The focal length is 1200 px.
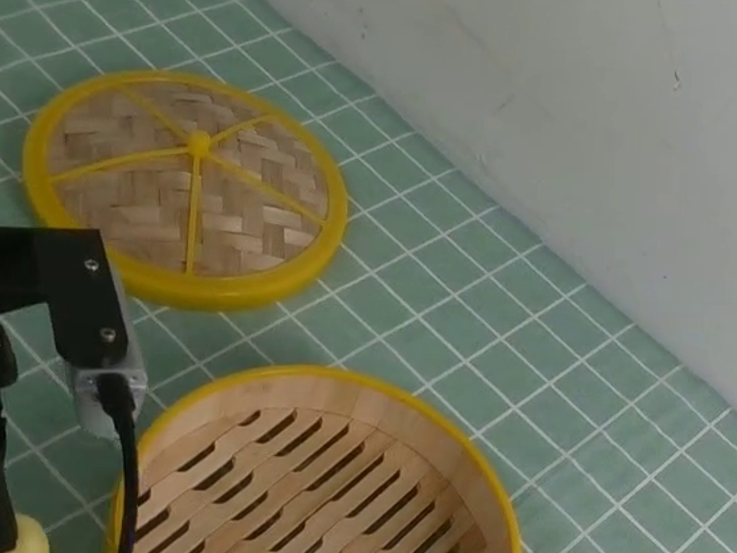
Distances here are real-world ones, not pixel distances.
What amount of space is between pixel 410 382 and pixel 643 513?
0.182m

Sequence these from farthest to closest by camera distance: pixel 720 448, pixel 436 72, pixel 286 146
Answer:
pixel 436 72
pixel 286 146
pixel 720 448

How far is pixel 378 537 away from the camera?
68.5 centimetres

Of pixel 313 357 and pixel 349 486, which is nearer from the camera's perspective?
pixel 349 486

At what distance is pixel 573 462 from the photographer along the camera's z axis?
812 millimetres

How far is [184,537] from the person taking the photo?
2.145 feet

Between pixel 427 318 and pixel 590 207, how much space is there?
16.1cm

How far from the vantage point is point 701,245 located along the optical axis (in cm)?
86.1

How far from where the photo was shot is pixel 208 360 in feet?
2.607

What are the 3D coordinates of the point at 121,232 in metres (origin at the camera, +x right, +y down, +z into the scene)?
(-0.165, -0.029, 0.823)

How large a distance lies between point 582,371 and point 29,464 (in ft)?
1.303

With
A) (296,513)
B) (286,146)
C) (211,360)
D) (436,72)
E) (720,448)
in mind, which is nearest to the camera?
(296,513)

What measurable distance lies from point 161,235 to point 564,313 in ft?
1.017

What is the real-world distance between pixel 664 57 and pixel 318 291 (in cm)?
28.8

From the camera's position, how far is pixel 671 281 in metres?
0.893

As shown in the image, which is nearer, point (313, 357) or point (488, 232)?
point (313, 357)

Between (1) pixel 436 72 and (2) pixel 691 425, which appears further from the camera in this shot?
(1) pixel 436 72

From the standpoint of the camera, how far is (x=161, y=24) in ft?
3.426

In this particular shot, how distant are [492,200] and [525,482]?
286 mm

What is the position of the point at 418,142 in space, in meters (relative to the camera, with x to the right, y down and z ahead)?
(0.042, -0.112, 1.024)

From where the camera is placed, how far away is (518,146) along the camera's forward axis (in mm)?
957

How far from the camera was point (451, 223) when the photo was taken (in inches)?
37.83

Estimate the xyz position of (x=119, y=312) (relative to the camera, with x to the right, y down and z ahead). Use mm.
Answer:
(-96, 14, 471)
